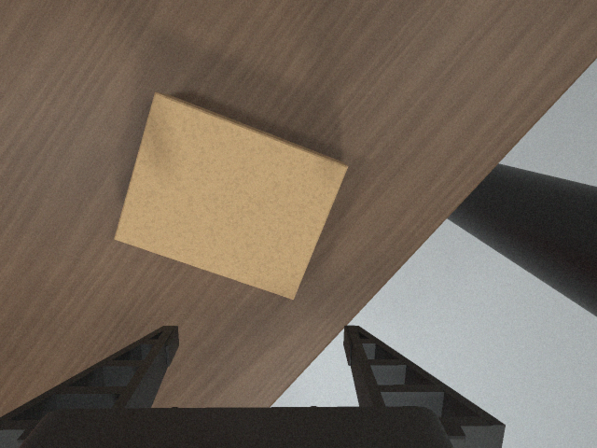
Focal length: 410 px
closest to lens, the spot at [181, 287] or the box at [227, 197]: the box at [227, 197]
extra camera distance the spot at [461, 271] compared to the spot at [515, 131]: 930mm
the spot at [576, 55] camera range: 205mm
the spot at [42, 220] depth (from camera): 219mm
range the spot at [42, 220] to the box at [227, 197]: 106mm
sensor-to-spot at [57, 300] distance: 231mm
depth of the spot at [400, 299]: 1161mm
